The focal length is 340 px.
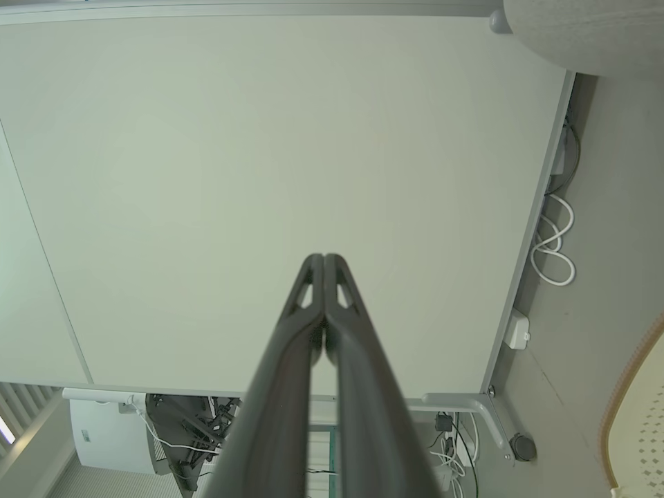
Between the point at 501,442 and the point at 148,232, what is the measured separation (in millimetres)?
1031

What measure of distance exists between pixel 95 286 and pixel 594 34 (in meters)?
1.03

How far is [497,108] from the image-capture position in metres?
0.65

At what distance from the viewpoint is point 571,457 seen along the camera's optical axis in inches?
28.02

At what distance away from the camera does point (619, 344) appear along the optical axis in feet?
1.97

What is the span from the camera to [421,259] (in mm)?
802

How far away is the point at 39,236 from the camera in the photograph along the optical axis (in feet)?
2.57

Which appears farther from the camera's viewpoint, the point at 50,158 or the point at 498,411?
the point at 498,411

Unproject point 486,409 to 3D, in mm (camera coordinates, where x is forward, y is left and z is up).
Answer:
(963, -441, -460)

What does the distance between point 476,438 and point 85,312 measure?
131.1cm

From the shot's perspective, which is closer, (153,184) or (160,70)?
(160,70)

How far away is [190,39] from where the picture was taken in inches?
23.73

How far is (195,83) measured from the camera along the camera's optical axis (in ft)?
2.09

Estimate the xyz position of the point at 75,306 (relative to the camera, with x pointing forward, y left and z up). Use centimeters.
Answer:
(87.2, 68.0, -15.1)

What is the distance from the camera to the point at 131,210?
75.0cm

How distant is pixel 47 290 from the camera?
33.65 inches

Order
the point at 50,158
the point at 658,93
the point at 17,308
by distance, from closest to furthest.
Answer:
the point at 658,93 < the point at 50,158 < the point at 17,308

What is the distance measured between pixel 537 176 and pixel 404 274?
35.6cm

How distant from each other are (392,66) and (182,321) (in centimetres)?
78.5

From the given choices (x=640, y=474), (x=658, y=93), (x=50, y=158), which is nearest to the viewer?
(x=640, y=474)

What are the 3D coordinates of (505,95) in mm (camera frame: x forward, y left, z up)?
(643, -332, 296)

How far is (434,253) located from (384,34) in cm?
46.4
